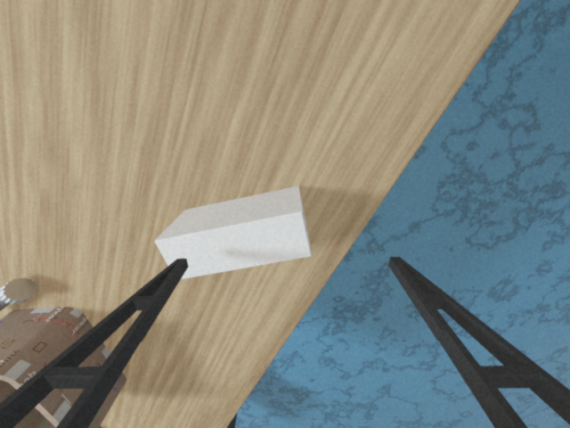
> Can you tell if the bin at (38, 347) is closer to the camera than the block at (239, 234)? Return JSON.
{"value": false}
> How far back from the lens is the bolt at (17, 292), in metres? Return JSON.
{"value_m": 0.175}
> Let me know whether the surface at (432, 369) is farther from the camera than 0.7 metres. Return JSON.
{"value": true}
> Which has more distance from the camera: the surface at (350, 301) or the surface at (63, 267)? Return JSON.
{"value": "surface at (350, 301)"}
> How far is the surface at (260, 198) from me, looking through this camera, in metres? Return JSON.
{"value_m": 0.143}
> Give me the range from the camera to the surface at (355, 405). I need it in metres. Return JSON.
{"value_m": 1.371}
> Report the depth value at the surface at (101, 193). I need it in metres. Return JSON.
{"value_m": 0.153}
